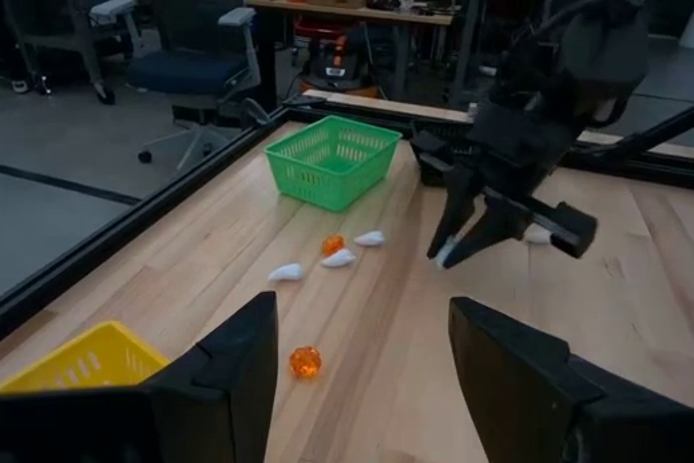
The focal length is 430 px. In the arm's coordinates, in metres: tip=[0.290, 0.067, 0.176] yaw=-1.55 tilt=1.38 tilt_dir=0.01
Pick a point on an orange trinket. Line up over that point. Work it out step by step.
Orange trinket: at (305, 360)
Where the gripper would land: below the picture
Error right in the picture ≈ -0.033 m
Error up in the picture ≈ 0.143 m
Picture right, in the arm's axes = (cos(yaw), sin(yaw)) = (cos(-1.55), sin(-1.55)) = (0.021, -1.000)
Picture up, in the arm's axes = (-sin(yaw), cos(yaw)) = (1.000, 0.021)
Move = error right · picture right + error up · picture up = -0.033 · (0.021, -1.000) + 0.143 · (1.000, 0.021) = (0.142, 0.036) m
Goal = tip + move = (0.290, 0.067) + (0.142, 0.036) = (0.432, 0.103) m
Distance to move = √(0.142² + 0.036²) = 0.146 m
Lined up before the move (within 0.02 m)? 0.146 ≥ 0.02, so no
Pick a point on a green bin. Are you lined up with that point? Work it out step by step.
Green bin: at (325, 174)
Where the gripper would land: below the picture
Error right in the picture ≈ -0.031 m
Error up in the picture ≈ 0.354 m
Picture right, in the arm's axes = (cos(yaw), sin(yaw)) = (cos(-1.55), sin(-1.55)) = (0.021, -1.000)
Picture up, in the arm's axes = (-sin(yaw), cos(yaw)) = (1.000, 0.021)
Move = error right · picture right + error up · picture up = -0.031 · (0.021, -1.000) + 0.354 · (1.000, 0.021) = (0.353, 0.038) m
Goal = tip + move = (0.290, 0.067) + (0.353, 0.038) = (0.643, 0.105) m
Distance to move = √(0.353² + 0.038²) = 0.355 m
Lined up (within 0.02 m)? 0.355 ≥ 0.02, so no
